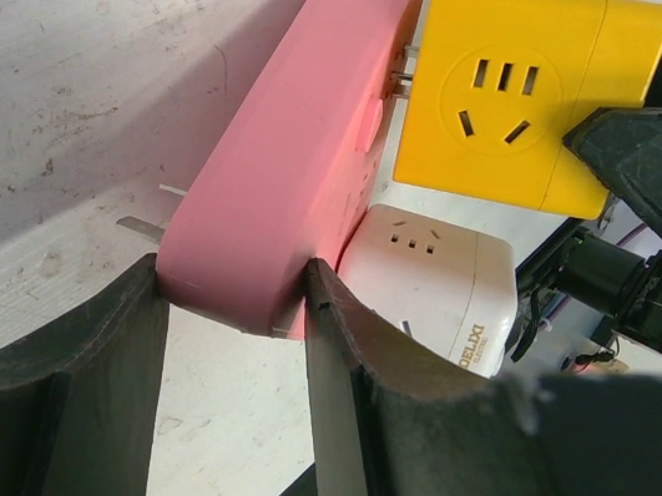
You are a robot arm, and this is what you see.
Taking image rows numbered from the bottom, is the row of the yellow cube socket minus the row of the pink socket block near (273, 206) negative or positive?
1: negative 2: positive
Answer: 2
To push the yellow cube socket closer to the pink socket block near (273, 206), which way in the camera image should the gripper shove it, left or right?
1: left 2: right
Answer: 1
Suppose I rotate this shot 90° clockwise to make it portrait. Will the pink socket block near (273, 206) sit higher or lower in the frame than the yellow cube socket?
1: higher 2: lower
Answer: 1
